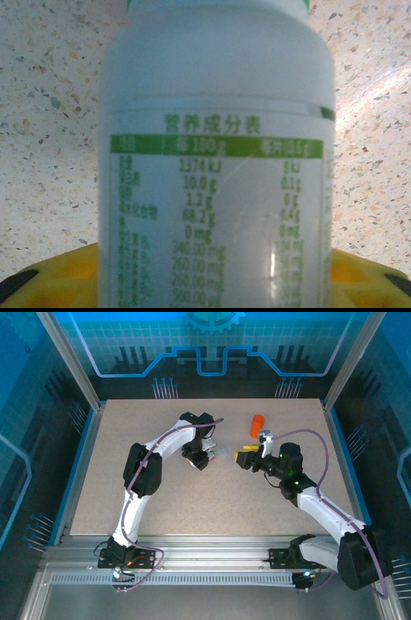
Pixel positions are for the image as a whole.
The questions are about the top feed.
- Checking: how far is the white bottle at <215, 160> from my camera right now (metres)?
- The camera sees the white bottle at <215, 160> at a depth of 0.043 m.
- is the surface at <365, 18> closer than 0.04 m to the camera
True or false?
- False
